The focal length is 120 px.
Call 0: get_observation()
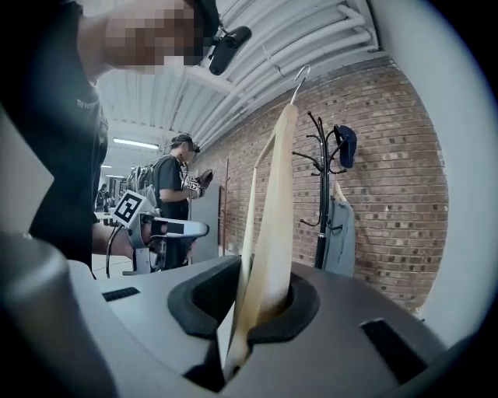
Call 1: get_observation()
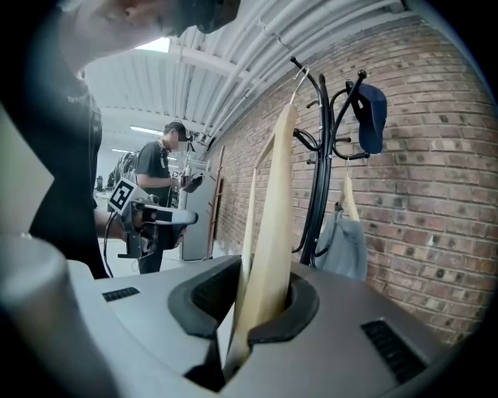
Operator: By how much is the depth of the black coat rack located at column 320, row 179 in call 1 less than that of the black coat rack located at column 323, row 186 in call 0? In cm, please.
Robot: 31.2 cm
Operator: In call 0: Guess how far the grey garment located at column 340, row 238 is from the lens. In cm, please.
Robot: approximately 47.5 cm
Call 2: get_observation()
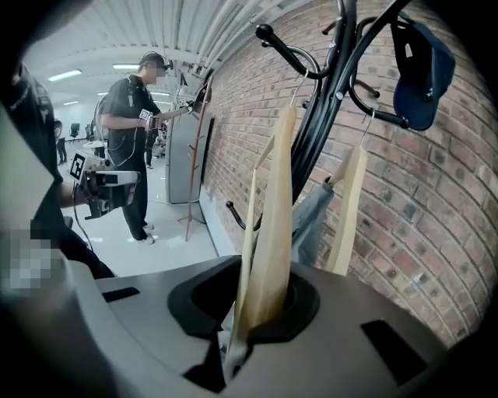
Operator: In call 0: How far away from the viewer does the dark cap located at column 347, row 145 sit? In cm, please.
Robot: approximately 55.7 cm
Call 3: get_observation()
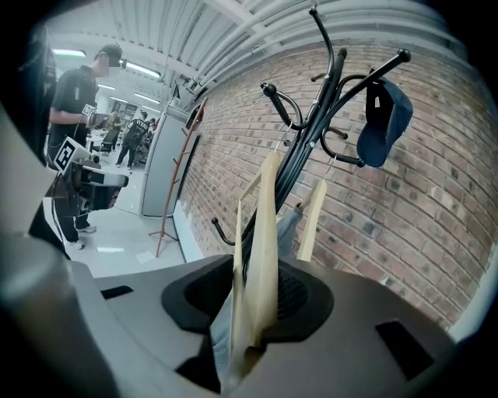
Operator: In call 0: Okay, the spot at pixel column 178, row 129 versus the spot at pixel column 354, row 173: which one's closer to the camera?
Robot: the spot at pixel column 354, row 173
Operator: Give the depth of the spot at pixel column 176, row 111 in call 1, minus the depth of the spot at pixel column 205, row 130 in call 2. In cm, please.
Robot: 68.8 cm
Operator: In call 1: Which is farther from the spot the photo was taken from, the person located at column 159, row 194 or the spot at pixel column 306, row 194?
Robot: the person located at column 159, row 194
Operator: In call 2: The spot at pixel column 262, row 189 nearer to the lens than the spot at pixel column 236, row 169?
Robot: yes
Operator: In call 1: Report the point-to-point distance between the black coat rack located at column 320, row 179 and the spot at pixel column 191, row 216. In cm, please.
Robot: approximately 35.0 cm
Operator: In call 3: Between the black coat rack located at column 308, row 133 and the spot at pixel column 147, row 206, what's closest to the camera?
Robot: the black coat rack located at column 308, row 133
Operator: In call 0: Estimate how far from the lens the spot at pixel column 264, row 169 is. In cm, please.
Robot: approximately 136.3 cm
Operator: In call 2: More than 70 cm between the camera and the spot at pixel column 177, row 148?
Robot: yes
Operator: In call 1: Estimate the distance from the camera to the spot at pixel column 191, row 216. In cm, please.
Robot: approximately 21.1 cm
